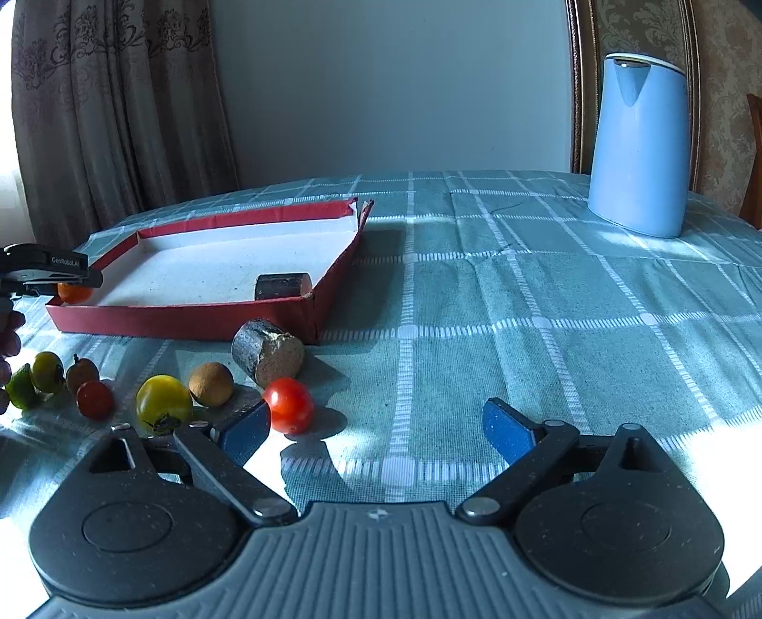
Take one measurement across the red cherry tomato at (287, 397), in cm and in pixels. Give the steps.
Actual span ≈ 2.7 cm
Edges: (281, 378), (298, 433)
Span in pixels = √((298 − 281)² + (433 − 378)²) = 58 px
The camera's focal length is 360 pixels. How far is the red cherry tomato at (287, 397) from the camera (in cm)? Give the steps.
Depth = focal length × actual span ÷ span in pixels = 360 × 2.7 ÷ 58 = 16.8 cm
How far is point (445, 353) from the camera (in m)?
0.207
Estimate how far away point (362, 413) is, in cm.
17.4
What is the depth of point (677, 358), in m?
0.169
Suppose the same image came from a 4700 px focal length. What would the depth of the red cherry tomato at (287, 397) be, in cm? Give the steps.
Depth = focal length × actual span ÷ span in pixels = 4700 × 2.7 ÷ 58 = 218.8 cm
